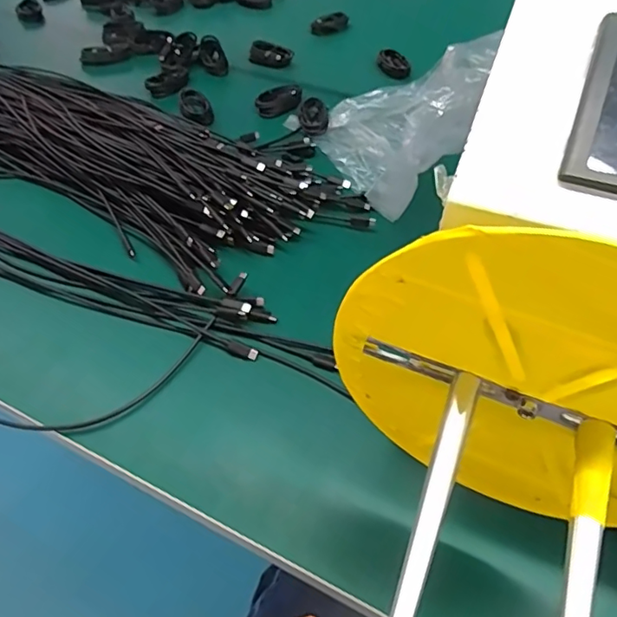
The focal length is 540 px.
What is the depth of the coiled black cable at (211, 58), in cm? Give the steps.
Opposite edges: (203, 36), (221, 76)
Actual size ≈ 7.1 cm
Apparent size = sqrt((221 - 203)^2 + (76 - 36)^2) = 44 px
Distance = focal length * actual size / apparent size = 540 * 7.1 / 44 = 87.1 cm
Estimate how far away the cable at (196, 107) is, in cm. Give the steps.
Opposite edges: (181, 90), (210, 125)
Actual size ≈ 6.5 cm
Apparent size = sqrt((210 - 181)^2 + (125 - 90)^2) = 45 px
Distance = focal length * actual size / apparent size = 540 * 6.5 / 45 = 78.0 cm
